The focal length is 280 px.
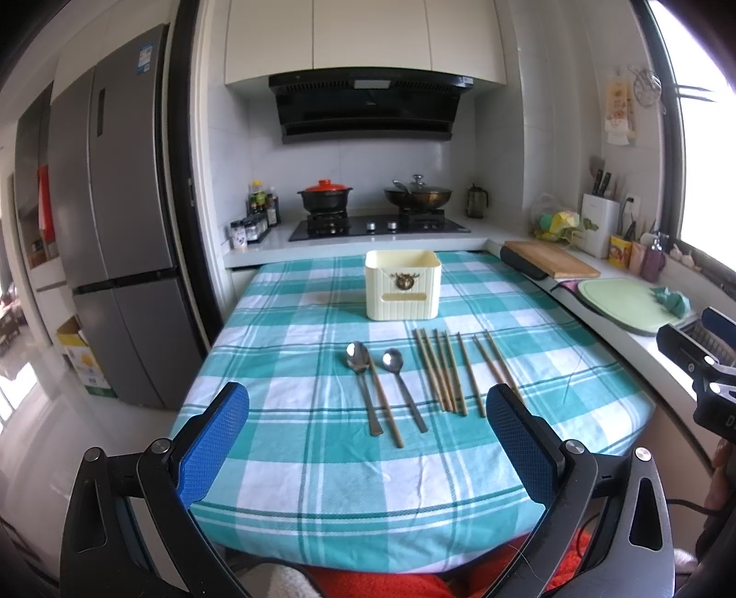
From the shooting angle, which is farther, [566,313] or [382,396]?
[566,313]

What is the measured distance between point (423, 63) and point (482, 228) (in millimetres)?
813

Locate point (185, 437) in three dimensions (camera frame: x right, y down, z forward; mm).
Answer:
(-58, 42, 70)

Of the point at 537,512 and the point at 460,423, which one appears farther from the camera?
the point at 460,423

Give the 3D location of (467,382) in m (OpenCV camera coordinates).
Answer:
(0.172, 0.131, 0.449)

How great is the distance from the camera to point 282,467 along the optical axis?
313 mm

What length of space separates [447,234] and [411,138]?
652 mm

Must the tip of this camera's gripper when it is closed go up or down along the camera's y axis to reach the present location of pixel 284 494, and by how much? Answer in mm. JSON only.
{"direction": "down", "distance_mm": 193}

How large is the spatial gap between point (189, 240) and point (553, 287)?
119.0 cm

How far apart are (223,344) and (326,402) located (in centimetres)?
29.5

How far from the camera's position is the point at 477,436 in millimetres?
344

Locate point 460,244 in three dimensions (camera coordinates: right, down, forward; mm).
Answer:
(372, -236, 1056)

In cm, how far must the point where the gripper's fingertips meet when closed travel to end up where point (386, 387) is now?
33.8

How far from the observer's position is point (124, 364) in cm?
108.8

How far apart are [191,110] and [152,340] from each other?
38.86 inches

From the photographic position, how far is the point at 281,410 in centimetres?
40.8

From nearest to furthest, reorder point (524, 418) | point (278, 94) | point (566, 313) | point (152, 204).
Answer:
point (524, 418), point (566, 313), point (152, 204), point (278, 94)

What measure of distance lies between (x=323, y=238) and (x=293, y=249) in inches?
5.72

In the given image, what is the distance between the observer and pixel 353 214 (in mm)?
1525

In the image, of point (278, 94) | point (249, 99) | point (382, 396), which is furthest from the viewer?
point (249, 99)

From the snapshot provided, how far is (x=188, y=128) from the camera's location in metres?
0.680

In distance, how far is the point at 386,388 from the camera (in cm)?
45.2

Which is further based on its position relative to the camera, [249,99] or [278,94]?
[249,99]

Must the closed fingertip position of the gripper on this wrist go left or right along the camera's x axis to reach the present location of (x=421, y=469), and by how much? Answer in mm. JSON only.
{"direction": "right", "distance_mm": 70}

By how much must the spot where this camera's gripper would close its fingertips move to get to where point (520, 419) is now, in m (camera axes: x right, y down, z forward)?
(0.053, 0.004, -0.049)

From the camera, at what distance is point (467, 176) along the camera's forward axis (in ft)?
4.842

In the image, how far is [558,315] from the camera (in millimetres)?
617
